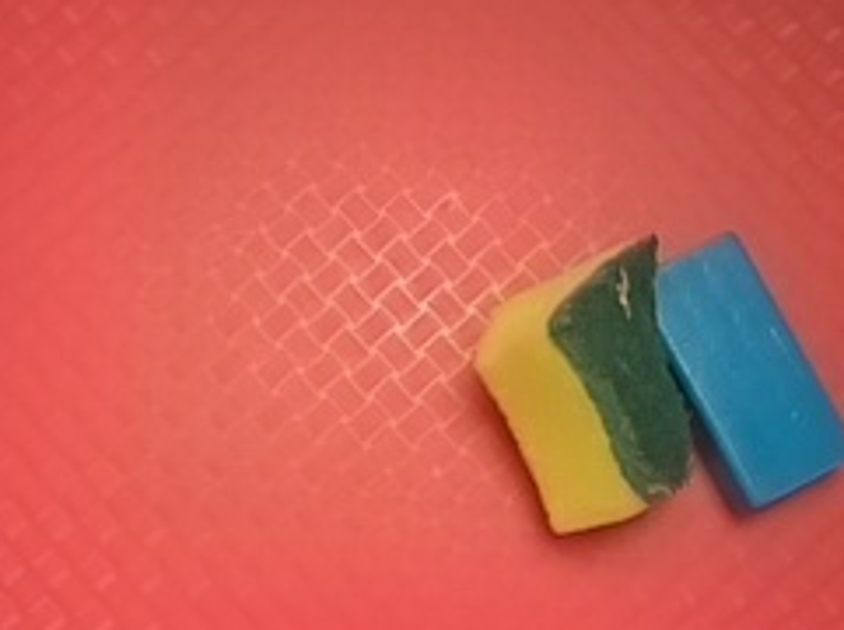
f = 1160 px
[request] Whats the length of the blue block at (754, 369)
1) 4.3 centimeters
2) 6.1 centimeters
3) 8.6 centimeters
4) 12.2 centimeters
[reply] 2) 6.1 centimeters
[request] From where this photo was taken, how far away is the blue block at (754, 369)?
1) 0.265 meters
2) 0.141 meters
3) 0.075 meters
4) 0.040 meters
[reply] 1) 0.265 meters
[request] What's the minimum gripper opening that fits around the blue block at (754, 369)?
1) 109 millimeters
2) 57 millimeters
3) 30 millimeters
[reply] 3) 30 millimeters
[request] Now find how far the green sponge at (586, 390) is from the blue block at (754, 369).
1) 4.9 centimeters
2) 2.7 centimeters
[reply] 1) 4.9 centimeters
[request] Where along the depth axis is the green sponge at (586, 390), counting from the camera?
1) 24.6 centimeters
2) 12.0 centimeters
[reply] 1) 24.6 centimeters
